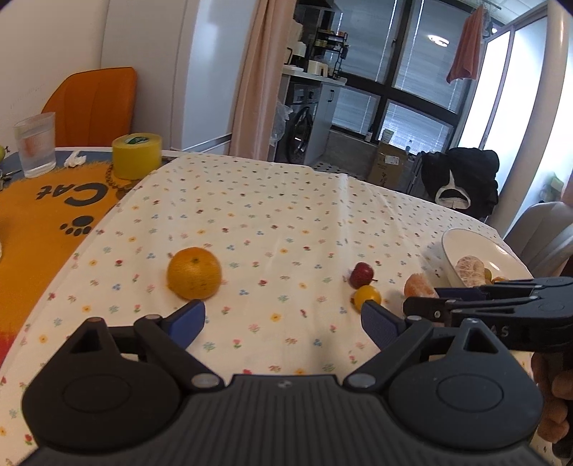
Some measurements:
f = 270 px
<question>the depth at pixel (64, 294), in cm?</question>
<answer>16.1 centimeters</answer>
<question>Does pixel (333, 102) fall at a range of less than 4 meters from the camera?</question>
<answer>Yes</answer>
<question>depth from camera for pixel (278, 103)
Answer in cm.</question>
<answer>130.2 centimeters</answer>
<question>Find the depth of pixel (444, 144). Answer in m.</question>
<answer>2.280 meters</answer>
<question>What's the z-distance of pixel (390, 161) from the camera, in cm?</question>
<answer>228.3 centimeters</answer>
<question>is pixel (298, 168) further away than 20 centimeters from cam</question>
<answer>Yes</answer>
